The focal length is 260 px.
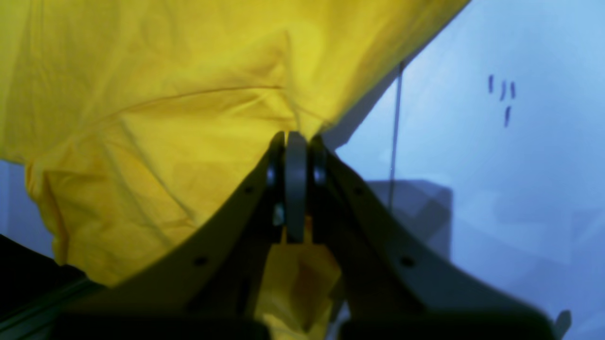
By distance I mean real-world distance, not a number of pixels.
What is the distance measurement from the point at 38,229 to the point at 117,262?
0.11 m

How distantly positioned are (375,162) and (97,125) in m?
0.17

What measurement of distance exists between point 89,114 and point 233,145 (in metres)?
0.10

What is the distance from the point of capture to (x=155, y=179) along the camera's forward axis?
0.491ft

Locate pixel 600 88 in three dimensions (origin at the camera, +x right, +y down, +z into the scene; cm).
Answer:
(10.0, -2.8, 8.5)

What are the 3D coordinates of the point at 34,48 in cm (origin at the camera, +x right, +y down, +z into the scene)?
(-18.7, -8.4, 17.6)

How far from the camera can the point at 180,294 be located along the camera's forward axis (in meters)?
0.05

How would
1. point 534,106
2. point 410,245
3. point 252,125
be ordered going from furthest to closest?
1. point 252,125
2. point 534,106
3. point 410,245

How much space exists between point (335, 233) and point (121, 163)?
14.0cm

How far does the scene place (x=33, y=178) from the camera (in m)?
0.18

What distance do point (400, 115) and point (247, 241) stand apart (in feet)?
0.26

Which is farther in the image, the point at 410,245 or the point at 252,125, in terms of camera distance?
the point at 252,125

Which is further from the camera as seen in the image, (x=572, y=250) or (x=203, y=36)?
(x=203, y=36)

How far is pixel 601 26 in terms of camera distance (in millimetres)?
83

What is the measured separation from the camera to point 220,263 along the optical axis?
0.06 m

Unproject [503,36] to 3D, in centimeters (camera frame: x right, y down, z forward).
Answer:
(7.2, -4.8, 9.2)

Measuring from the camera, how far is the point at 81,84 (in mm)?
163

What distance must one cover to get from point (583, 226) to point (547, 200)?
15 mm

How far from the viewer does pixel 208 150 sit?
13.7 cm

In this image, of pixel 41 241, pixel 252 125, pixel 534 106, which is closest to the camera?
pixel 534 106

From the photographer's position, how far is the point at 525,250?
101 mm

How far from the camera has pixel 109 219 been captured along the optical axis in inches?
6.50

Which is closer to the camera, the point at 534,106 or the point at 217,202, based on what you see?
the point at 534,106
